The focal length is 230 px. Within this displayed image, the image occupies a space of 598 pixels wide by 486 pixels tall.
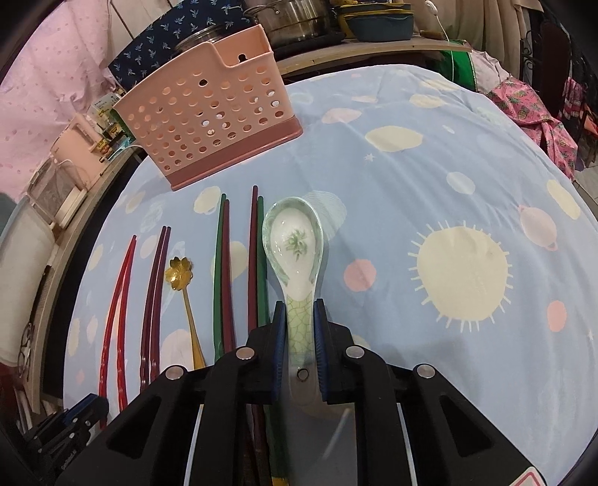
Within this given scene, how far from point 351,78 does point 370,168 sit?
28.7cm

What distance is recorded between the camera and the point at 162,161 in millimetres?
233

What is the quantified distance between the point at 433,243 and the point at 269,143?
0.20 metres

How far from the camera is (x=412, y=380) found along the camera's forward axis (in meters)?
0.06

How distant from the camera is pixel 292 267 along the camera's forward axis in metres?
0.14

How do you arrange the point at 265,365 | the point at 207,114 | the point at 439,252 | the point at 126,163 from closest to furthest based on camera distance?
1. the point at 265,365
2. the point at 439,252
3. the point at 207,114
4. the point at 126,163

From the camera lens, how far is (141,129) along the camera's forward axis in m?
0.19

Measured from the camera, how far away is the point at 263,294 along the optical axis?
13.8 centimetres

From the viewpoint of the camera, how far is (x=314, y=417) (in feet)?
0.31

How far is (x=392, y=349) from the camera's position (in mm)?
101

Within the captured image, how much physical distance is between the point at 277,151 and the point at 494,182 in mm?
208

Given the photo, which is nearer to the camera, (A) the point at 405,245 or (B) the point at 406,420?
(B) the point at 406,420

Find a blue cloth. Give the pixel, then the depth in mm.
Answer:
(429, 187), 142 mm

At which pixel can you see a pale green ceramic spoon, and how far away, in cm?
(293,240), 14.5 cm

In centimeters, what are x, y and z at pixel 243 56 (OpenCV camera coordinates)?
(-6.9, -23.5, 19.9)

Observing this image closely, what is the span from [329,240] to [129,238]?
26.5 cm

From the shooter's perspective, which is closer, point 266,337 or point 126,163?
point 266,337

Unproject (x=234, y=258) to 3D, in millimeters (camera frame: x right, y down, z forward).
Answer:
(-48, 5, 165)

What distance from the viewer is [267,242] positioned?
0.493 ft
